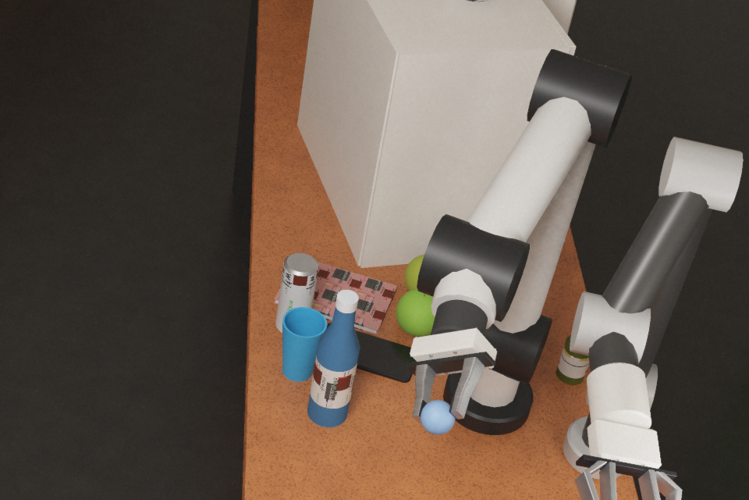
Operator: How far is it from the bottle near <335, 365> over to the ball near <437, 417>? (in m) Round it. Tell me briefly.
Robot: ~0.4 meters
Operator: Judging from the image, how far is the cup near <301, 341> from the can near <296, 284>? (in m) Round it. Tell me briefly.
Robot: Around 0.1 meters.
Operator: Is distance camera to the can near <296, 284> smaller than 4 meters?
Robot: Yes.
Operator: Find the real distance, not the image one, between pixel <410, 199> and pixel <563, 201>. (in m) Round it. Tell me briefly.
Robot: I get 0.4 meters.
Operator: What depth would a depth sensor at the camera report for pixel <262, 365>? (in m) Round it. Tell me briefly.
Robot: I'd estimate 2.1 meters.
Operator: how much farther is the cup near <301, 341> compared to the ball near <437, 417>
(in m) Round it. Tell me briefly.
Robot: By about 0.5 meters.
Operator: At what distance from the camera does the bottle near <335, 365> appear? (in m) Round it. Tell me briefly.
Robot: About 1.9 meters from the camera.
